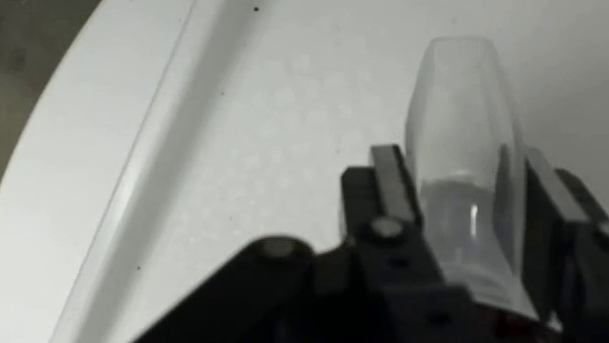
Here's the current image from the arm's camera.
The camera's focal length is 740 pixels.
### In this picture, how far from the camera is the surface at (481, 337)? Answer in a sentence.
The surface at (481, 337) is at a depth of 97 millimetres.

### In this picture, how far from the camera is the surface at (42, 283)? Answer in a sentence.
The surface at (42, 283) is at a depth of 389 millimetres.

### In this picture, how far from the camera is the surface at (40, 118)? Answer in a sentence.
The surface at (40, 118) is at a depth of 365 millimetres.

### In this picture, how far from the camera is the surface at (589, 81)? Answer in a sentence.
The surface at (589, 81) is at a depth of 272 millimetres.

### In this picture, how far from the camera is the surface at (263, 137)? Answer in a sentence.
The surface at (263, 137) is at a depth of 321 millimetres.

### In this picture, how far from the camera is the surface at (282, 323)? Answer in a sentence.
The surface at (282, 323) is at a depth of 116 millimetres.

